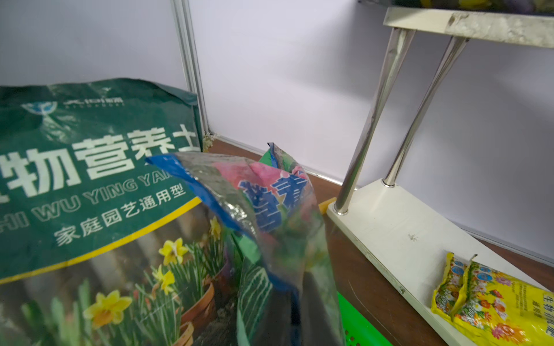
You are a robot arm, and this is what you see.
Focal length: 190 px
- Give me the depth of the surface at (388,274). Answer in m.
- It's roughly 0.305m from the lens.
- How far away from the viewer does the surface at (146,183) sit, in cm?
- 18.1cm, roughly.
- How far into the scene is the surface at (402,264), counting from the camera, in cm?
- The surface at (402,264) sits about 31.3cm away.
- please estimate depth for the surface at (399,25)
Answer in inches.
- It's 8.2in away.
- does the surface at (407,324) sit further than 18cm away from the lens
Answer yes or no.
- yes
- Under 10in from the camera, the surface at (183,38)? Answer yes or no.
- no
